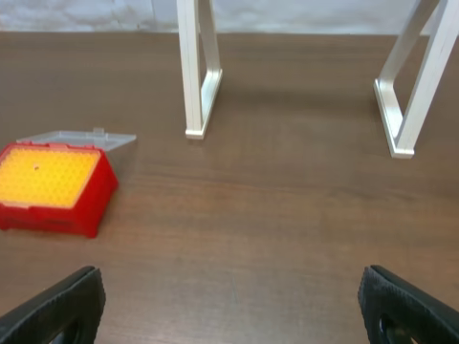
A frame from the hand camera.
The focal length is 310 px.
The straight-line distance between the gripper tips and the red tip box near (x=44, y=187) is 305mm.
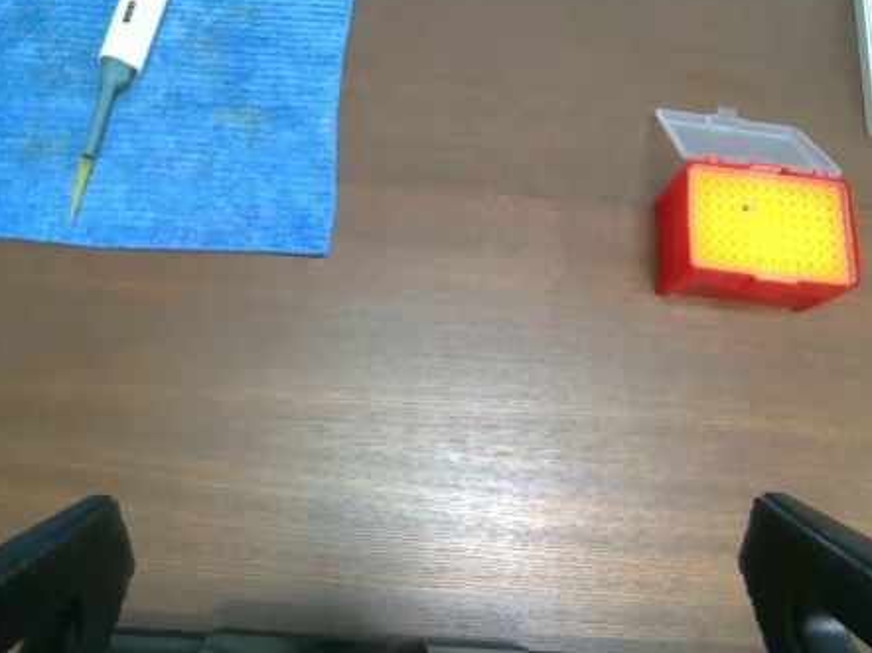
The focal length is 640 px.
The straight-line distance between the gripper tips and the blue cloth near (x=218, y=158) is 446mm.
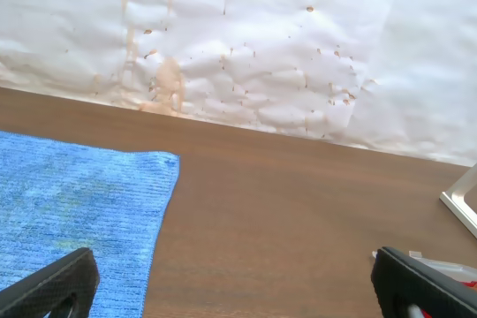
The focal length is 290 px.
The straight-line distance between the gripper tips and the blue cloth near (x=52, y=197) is 323mm.
